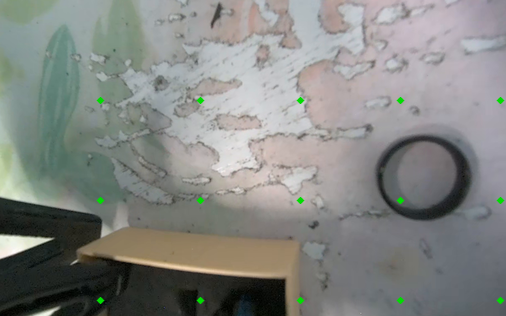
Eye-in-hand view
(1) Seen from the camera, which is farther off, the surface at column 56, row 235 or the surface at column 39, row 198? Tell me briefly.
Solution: The surface at column 39, row 198 lies farther out.
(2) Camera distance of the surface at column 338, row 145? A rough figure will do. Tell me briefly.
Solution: It's 10 cm away.
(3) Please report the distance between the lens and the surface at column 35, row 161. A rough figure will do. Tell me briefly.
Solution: It's about 13 cm away.
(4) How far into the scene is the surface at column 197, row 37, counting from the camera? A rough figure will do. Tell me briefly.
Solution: The surface at column 197, row 37 sits about 10 cm away.
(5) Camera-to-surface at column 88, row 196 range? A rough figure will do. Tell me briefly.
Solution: 13 cm, roughly.
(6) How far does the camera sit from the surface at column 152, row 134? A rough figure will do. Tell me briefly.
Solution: About 11 cm.
